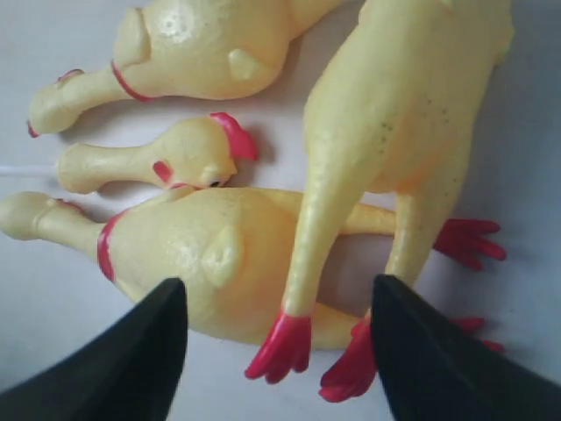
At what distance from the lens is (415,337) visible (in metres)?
0.087

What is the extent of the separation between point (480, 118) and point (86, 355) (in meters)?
0.221

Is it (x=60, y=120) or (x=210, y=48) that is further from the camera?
(x=60, y=120)

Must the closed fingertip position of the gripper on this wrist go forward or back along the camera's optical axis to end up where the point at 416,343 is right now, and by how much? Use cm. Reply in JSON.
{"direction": "back", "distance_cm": 3.4}

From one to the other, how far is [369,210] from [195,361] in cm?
15.7

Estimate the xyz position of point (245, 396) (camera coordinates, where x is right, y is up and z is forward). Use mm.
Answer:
(-20, -127, 269)

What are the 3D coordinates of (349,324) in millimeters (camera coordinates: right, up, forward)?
(38, -72, 234)

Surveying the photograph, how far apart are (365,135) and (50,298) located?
0.317 meters

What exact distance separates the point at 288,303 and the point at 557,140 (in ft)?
0.508

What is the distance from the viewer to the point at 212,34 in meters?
0.237

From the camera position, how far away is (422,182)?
0.658 feet

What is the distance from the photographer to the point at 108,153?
0.326m

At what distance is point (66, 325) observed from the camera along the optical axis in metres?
0.352

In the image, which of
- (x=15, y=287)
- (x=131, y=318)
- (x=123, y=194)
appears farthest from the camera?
(x=15, y=287)

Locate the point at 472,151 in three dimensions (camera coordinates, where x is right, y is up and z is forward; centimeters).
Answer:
(10.4, 2.2, 23.2)

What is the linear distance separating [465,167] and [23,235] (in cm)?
31.4

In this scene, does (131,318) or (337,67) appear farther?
(337,67)

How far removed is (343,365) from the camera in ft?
0.653

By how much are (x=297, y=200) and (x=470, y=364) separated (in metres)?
0.178

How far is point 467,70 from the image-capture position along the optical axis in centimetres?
19.3

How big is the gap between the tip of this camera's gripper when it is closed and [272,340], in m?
0.069

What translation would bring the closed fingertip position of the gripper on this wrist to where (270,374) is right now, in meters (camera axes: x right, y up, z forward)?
(-0.003, -0.046, 0.065)

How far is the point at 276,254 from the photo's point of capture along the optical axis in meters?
0.219

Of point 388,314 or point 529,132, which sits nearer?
point 388,314

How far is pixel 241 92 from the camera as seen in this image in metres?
0.266

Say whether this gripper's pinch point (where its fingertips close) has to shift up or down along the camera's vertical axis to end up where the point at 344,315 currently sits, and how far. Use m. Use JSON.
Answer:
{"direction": "down", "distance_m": 0.036}

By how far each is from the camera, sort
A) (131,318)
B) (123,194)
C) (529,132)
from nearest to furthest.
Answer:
(131,318)
(529,132)
(123,194)
